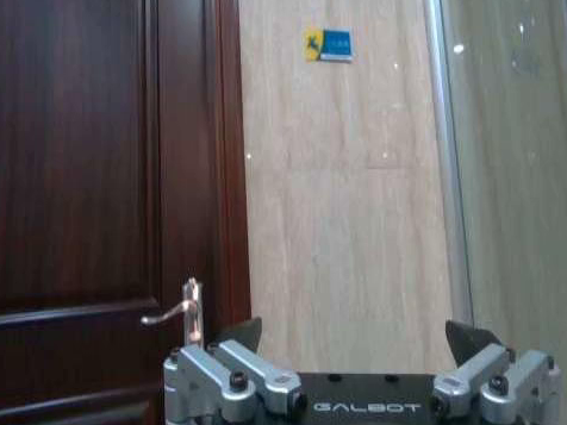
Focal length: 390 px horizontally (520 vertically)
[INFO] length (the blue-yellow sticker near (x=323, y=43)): 11.5 centimetres
